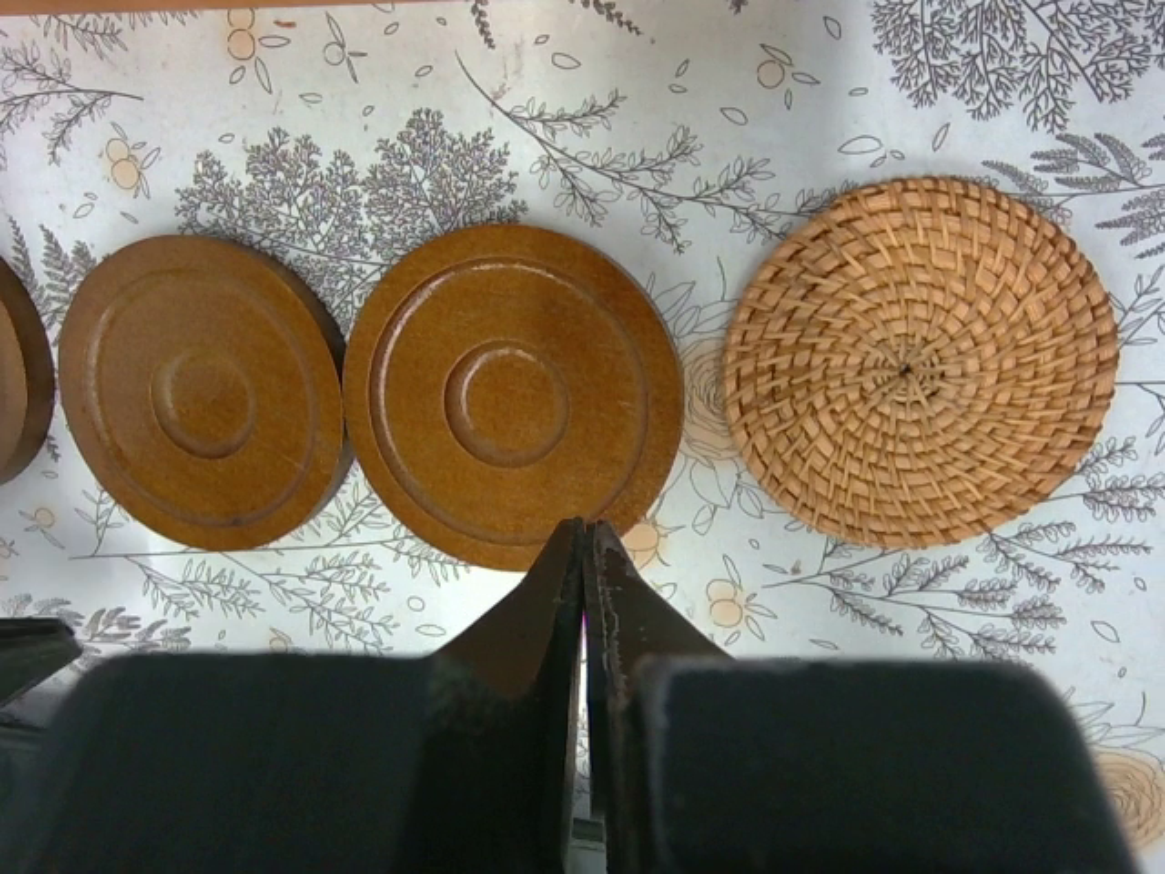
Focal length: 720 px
width across the tan woven coaster near (920, 354) (centimeters): 10.5
the brown coaster near (516, 399) → the tan woven coaster near (920, 354) length (centimeters): 12.0
